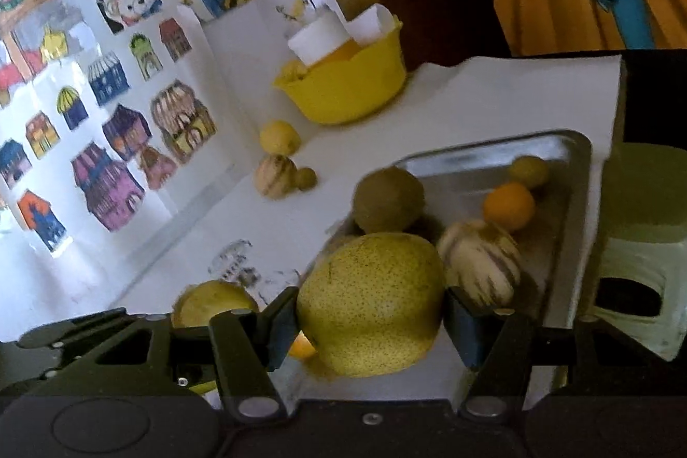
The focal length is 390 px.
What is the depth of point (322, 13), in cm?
48.3
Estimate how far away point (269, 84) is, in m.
0.59
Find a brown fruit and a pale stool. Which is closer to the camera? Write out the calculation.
Brown fruit: at (390, 200), depth: about 28.1 cm
Pale stool: at (649, 218), depth: about 48.9 cm
Compare the depths: 28.1 < 48.9
Closer: brown fruit
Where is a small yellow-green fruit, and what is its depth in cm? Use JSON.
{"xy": [528, 171], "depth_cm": 24.8}
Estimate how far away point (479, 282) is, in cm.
18.8
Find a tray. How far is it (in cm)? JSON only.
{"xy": [501, 146], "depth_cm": 30.9}
